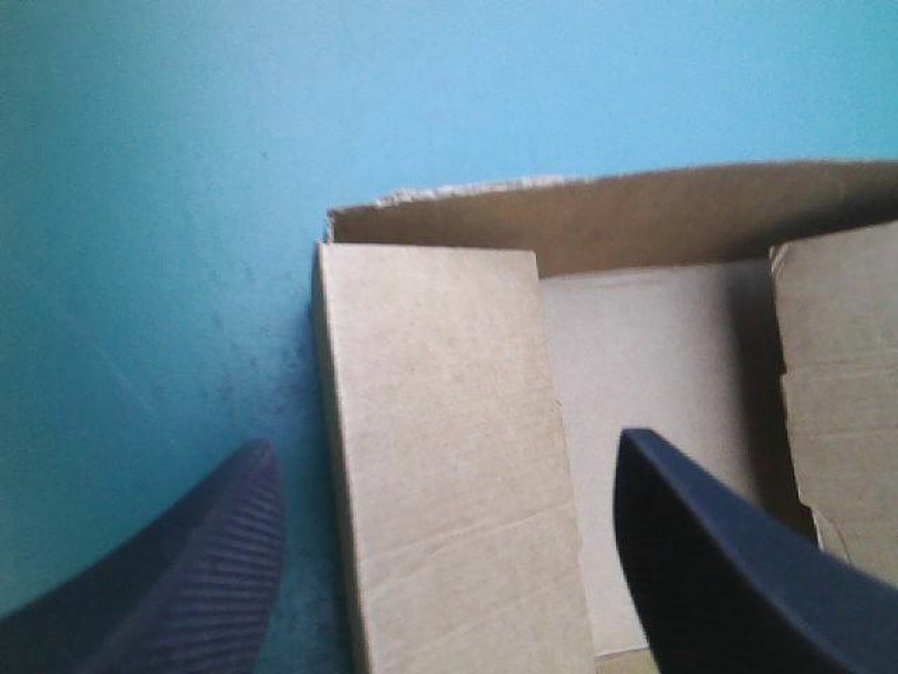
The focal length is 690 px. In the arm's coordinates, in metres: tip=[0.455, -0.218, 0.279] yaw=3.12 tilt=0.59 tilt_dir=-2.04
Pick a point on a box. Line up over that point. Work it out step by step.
Box: pixel (637, 322)
Spot straight below the gripper: (363, 458)
Offset right in the picture ≈ 0.156 m
Offset up in the picture ≈ 0.056 m
Picture right, in the arm's axes = (cos(yaw), sin(yaw)) = (cos(3.12), sin(3.12)) = (-1.000, 0.022)
Picture up, in the arm's axes = (-sin(yaw), cos(yaw)) = (-0.022, -1.000)
Move = offset right · picture right + offset up · picture up = 0.156 · (-1.000, 0.022) + 0.056 · (-0.022, -1.000) = (-0.157, -0.053) m
Goal = tip + move = (0.455, -0.218) + (-0.157, -0.053) = (0.298, -0.271) m
Length of the move = √((-0.157)² + (-0.053)²) = 0.166 m
Lined up to begin with (within 0.02 m)? 0.166 ≥ 0.02, so no
